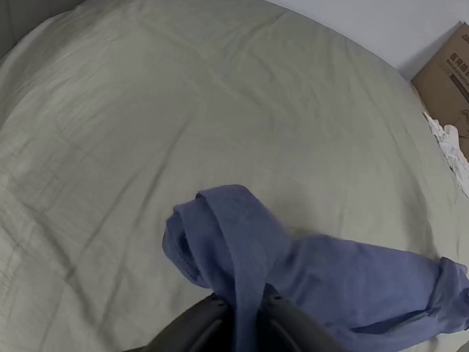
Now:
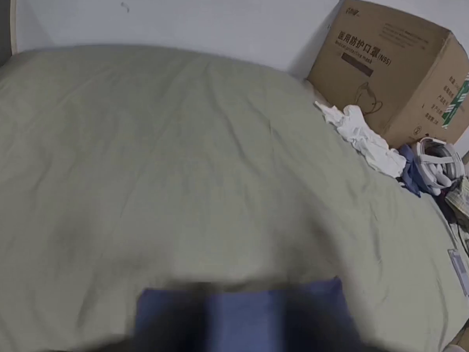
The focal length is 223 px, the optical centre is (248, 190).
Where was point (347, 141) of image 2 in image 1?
[445, 157]
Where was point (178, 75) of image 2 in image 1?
[331, 54]
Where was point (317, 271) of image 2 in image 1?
[435, 251]
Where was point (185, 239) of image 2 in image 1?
[384, 212]
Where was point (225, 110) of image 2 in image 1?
[378, 105]
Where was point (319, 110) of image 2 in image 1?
[427, 120]
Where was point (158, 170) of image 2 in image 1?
[359, 151]
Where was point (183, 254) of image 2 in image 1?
[384, 222]
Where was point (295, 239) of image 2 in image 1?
[427, 226]
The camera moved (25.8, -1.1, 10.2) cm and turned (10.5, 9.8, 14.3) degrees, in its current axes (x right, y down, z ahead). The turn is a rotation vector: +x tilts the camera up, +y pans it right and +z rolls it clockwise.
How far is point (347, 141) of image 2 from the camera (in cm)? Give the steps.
In image 1: (445, 157)
Lens distortion: too large to triangulate
Estimated depth: about 62.4 cm
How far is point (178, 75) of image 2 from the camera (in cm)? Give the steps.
In image 1: (331, 54)
Lens distortion: too large to triangulate
Estimated depth: about 57.7 cm
